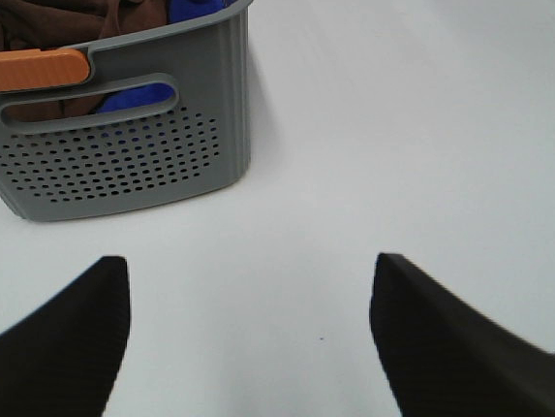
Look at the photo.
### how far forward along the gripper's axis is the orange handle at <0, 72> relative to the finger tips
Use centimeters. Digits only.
19.2

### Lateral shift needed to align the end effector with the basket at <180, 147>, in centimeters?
5.2 left

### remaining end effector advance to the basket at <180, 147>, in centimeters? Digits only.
26.8

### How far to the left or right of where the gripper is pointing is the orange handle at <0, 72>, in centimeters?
14.7 left

